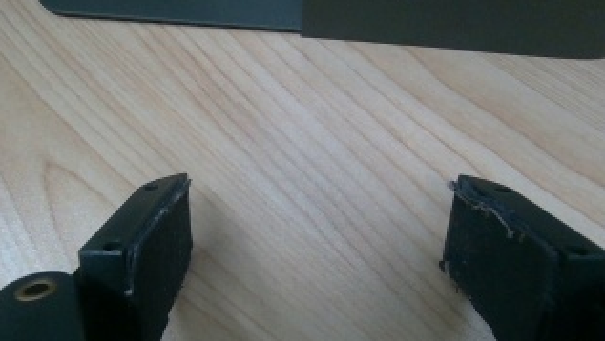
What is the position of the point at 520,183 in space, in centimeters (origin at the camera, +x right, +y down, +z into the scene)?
(6.1, 0.4, 11.9)

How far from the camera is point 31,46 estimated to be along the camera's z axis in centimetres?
14.0

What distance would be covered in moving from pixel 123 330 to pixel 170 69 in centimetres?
9.8

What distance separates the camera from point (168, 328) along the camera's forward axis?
9.3 cm

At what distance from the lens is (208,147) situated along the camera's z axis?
0.397 ft

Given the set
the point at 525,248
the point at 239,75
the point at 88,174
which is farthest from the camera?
the point at 239,75

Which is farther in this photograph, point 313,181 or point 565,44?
point 565,44

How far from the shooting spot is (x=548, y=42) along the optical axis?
0.143 m

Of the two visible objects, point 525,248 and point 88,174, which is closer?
point 525,248

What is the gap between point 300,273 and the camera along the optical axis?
10.2 cm

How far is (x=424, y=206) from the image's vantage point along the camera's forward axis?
0.374 ft

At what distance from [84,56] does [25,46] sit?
0.074 feet

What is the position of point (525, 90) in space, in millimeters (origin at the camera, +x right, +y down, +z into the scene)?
(71, -26, 138)

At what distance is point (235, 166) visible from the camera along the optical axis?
0.118 metres

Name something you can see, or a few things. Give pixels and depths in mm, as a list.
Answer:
- bracket (447, 2): 136 mm

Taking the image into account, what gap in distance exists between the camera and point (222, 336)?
94 mm

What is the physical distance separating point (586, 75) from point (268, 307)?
128 millimetres

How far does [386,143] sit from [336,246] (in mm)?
36
